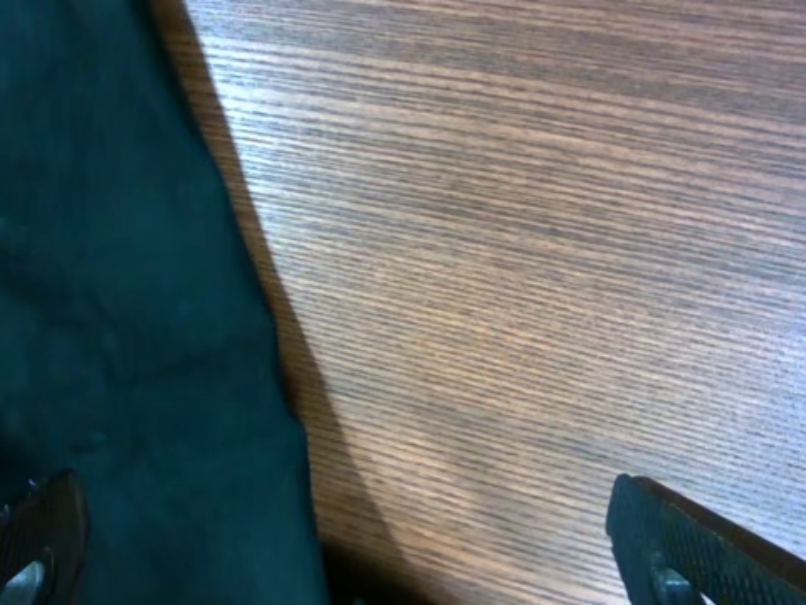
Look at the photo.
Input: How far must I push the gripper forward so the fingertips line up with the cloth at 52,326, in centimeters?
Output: ~9.8 centimeters.
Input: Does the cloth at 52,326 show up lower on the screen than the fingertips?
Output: No.
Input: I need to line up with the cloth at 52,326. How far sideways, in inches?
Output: 4.3 inches left.
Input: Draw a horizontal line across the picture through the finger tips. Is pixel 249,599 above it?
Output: No.
